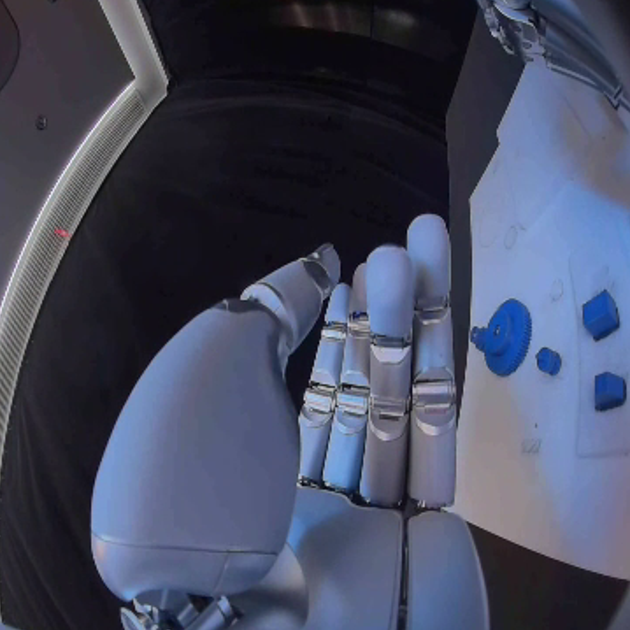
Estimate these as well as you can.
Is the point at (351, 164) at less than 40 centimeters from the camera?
No

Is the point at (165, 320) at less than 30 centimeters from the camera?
No

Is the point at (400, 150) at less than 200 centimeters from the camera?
Yes

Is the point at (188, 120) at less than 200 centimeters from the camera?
Yes

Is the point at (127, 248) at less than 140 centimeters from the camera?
Yes

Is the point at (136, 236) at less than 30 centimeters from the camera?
No

